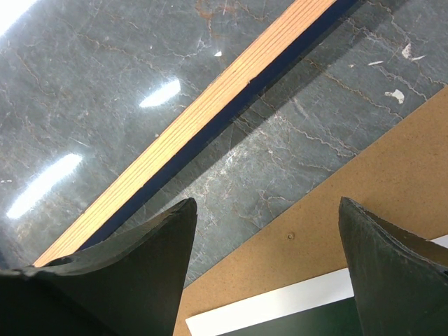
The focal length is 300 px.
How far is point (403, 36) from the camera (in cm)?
16.8
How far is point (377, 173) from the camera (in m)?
0.17
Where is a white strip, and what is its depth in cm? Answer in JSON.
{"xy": [325, 290], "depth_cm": 17.1}
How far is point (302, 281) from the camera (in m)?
0.17
